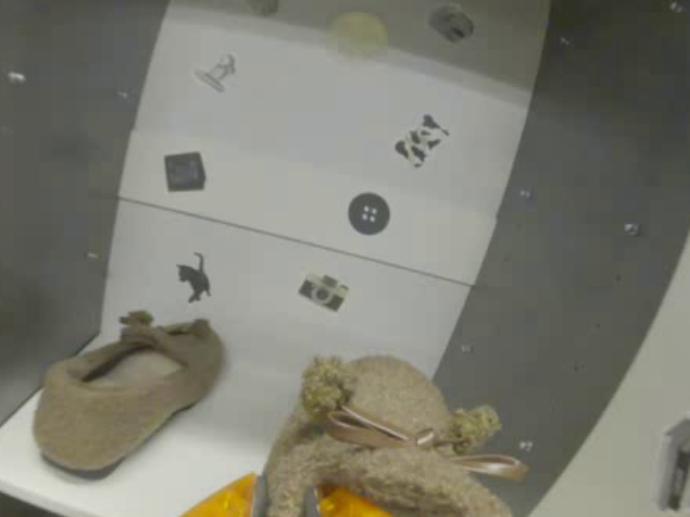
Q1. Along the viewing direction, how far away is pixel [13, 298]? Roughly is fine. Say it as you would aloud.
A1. Twenty-nine centimetres

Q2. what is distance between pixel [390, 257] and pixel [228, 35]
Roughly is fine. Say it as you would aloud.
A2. Twenty-nine centimetres

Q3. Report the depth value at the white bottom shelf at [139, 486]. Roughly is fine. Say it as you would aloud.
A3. Thirty centimetres

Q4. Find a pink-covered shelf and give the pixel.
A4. Not in view

